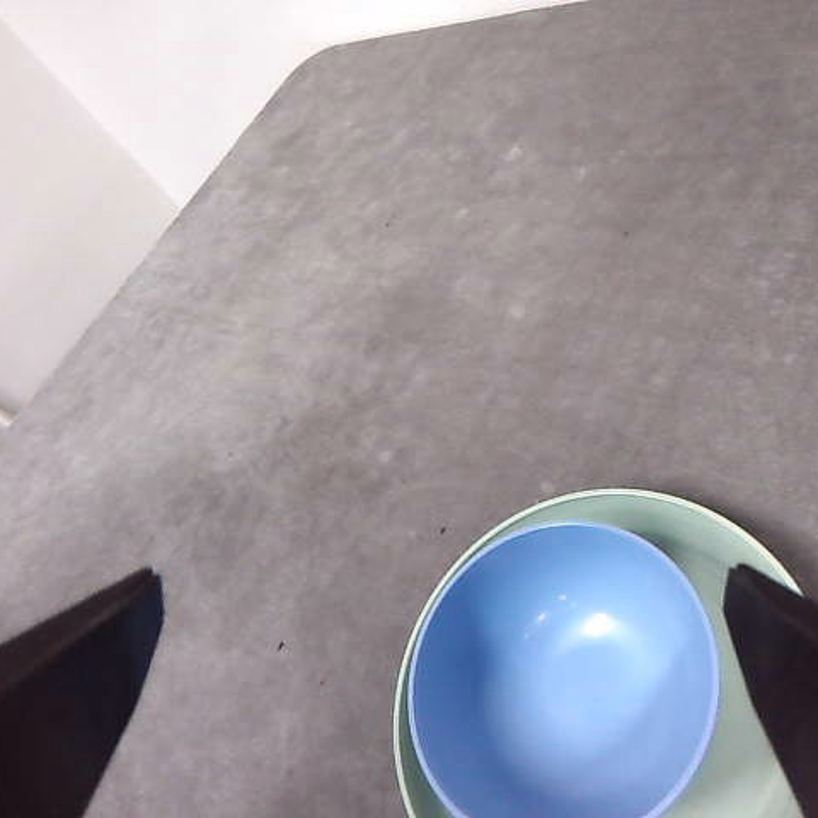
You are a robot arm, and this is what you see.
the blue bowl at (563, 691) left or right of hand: Right
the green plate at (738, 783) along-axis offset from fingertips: 5 inches
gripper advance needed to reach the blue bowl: 8 inches
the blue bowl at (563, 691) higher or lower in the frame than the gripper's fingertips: Lower
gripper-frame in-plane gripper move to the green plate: 5 inches to the right, 7 inches down
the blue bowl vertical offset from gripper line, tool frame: 7 inches down
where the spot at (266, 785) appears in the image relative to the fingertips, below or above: Below
